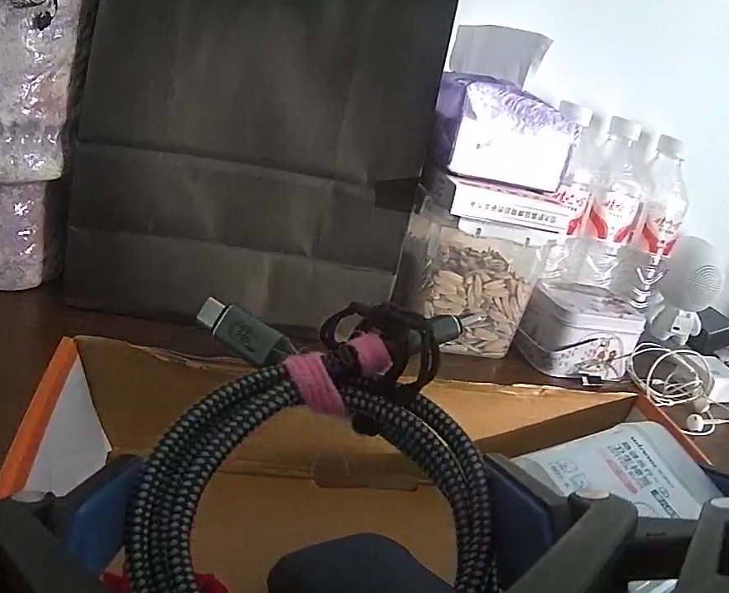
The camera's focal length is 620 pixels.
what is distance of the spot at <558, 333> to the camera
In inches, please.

20.1 in

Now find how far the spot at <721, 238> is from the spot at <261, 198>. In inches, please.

21.9 in

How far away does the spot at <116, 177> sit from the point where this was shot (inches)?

16.6 in

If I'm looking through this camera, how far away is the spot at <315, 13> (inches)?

16.0 in

